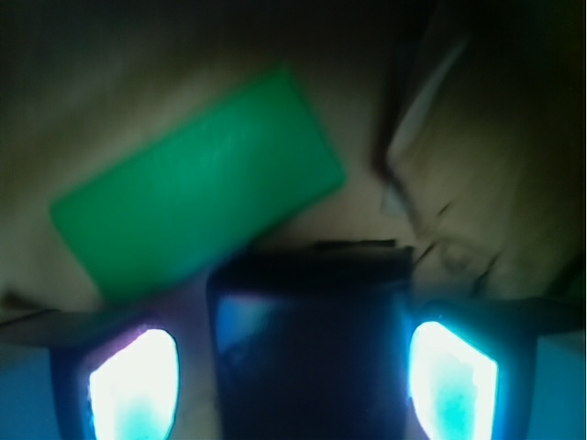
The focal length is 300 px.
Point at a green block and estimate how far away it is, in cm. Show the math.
Location: (251, 160)
Edge pixels: (82, 263), (316, 121)
Size in the image = sqrt((316 - 82)**2 + (263 - 121)**2) = 274 px
Real size ~ 6.3 cm
Depth = focal length * real size / size in the image = 300 * 6.3 / 274 = 6.9 cm
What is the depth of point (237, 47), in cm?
7.6
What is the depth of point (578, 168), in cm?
8.2
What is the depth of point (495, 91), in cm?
7.9
